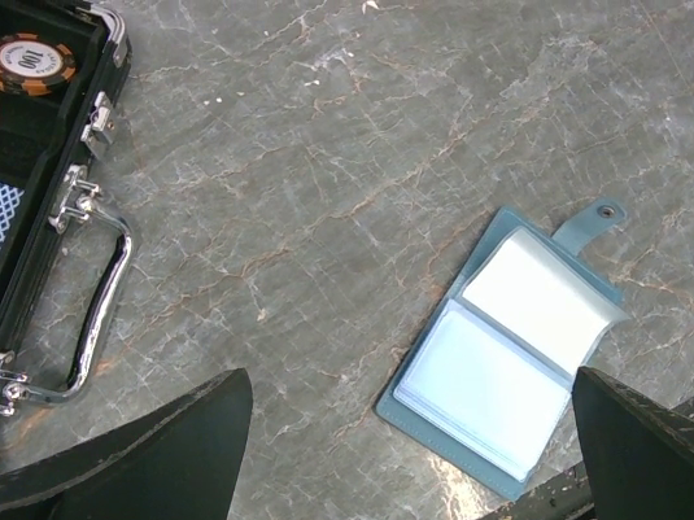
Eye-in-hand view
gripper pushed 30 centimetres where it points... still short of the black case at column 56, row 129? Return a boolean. false
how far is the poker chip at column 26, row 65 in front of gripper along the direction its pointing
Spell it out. nineteen centimetres
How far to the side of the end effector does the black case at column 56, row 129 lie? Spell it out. seventeen centimetres left
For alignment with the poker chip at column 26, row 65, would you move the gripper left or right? left
